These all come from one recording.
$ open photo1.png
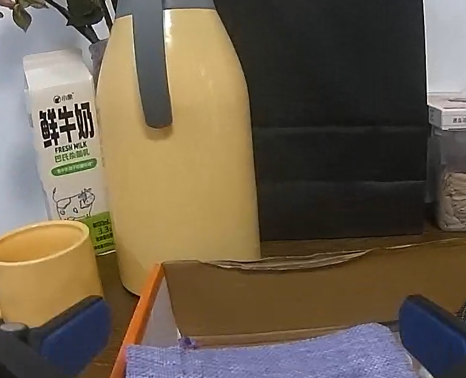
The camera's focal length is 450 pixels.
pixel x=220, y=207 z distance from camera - 38.0 centimeters
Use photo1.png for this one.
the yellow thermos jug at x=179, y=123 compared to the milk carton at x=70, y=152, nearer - the yellow thermos jug
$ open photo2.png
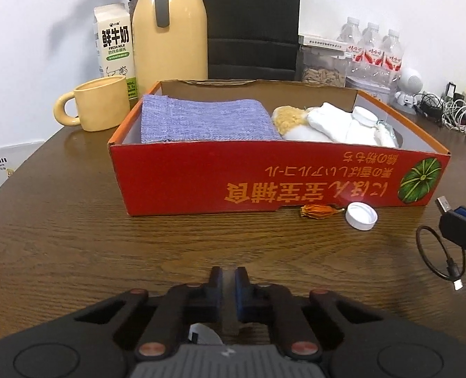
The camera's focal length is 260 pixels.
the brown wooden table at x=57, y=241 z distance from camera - 18.9 centimeters
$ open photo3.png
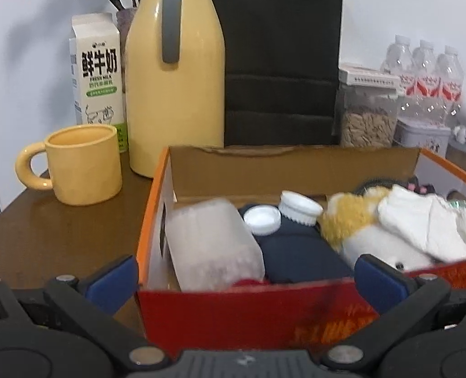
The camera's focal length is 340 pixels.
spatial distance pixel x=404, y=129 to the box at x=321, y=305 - 49.1 centimeters
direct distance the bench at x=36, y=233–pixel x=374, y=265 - 33.8 centimeters
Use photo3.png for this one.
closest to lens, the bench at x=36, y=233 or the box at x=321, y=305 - the box
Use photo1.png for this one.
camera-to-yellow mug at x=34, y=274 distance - 31.4 centimeters
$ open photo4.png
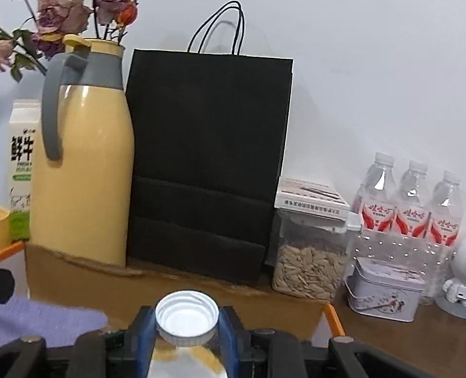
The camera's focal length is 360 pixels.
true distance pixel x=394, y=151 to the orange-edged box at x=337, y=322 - 38.2 centimeters
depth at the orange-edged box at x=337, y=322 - 28.4 centimeters
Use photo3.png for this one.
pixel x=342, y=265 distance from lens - 24.5 centimeters
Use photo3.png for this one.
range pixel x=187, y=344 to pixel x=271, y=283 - 7.8 centimeters
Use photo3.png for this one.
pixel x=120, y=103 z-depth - 51.3 centimeters
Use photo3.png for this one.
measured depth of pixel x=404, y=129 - 55.5 centimeters
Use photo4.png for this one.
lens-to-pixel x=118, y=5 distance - 43.9 centimeters
